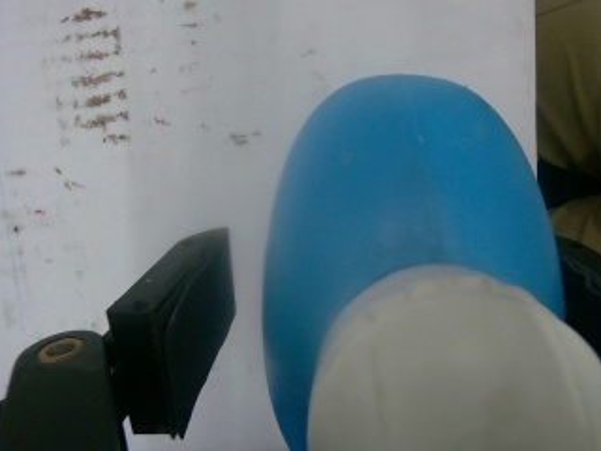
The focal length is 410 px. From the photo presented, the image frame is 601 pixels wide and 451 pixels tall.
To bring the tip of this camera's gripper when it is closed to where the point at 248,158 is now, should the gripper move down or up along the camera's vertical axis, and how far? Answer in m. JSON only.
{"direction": "up", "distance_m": 0.044}

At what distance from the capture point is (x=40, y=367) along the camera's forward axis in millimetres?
67

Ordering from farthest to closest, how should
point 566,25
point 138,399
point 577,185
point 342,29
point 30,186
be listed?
point 577,185
point 566,25
point 30,186
point 342,29
point 138,399

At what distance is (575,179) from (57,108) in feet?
1.549

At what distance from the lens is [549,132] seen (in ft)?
1.189

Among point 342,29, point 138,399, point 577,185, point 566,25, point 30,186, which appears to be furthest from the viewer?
point 577,185

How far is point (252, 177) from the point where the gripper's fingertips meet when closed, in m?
0.129

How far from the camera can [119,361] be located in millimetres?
74

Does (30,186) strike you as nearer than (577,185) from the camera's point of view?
Yes

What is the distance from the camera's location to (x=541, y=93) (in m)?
0.342

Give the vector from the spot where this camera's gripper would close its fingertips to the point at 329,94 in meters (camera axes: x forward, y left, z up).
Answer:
(0.108, 0.003, 0.078)

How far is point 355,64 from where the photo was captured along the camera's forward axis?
0.715 ft

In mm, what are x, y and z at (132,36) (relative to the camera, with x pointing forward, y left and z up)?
(227, 90, 102)

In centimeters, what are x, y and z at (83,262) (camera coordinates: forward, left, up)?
(24.2, 12.3, -2.1)

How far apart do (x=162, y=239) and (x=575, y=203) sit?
0.399 metres

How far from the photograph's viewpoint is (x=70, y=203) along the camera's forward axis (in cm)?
23.9

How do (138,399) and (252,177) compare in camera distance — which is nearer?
(138,399)

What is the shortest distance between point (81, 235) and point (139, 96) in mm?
85

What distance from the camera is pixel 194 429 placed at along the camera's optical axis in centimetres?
24.5

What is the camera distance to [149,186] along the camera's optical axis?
23.4 centimetres

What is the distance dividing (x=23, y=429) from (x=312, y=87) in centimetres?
19.9

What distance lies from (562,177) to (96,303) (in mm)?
464

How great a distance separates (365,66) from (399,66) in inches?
0.72

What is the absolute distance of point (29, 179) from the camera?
9.45 inches

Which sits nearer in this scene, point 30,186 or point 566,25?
point 30,186

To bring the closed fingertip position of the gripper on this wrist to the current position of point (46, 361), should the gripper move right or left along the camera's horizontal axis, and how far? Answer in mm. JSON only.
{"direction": "left", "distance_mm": 60}

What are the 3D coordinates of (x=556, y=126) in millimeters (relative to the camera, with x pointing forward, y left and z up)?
(356, -236, 91)
